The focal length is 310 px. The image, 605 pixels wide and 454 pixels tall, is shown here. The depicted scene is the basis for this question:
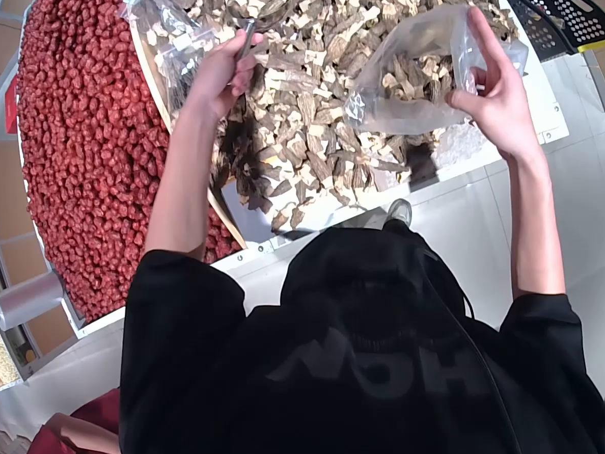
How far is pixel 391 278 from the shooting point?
1.447ft

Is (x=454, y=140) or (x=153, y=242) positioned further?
(x=454, y=140)

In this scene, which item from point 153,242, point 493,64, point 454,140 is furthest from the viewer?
point 454,140

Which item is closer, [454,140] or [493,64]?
[493,64]

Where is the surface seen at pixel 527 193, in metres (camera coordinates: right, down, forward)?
(0.221, -0.037, 0.249)

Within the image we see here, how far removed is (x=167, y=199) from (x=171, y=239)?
1.82 inches

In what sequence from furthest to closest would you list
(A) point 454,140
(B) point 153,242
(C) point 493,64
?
(A) point 454,140, (B) point 153,242, (C) point 493,64

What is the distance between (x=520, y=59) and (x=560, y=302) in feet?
1.21

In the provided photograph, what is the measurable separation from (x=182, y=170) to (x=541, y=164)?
15.04 inches

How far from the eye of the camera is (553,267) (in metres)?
0.26

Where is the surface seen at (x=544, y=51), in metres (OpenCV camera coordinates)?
(0.894, -0.721, 0.791)

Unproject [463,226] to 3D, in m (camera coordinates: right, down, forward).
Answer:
(0.801, -0.010, 1.414)

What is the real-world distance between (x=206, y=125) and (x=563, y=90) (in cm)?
184.6

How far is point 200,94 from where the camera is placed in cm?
32.9

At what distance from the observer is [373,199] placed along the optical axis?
570 mm

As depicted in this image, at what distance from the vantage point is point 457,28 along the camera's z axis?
0.780 ft

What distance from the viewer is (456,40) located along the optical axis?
9.59 inches

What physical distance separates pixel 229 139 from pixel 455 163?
418 mm

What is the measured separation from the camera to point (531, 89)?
481 millimetres

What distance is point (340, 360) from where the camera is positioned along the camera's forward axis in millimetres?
236

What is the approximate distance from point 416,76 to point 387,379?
415mm

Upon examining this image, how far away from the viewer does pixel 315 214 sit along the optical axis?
0.58 m
